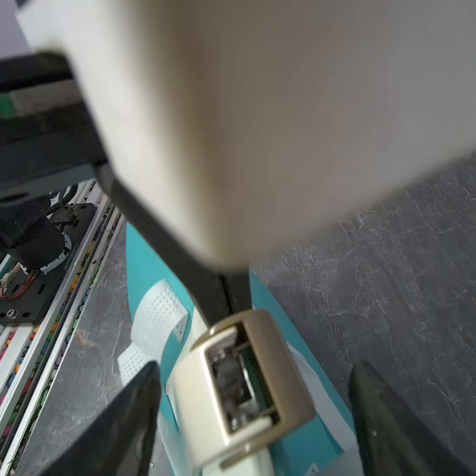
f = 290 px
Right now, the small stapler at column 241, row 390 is 0.019m from the gripper tips.
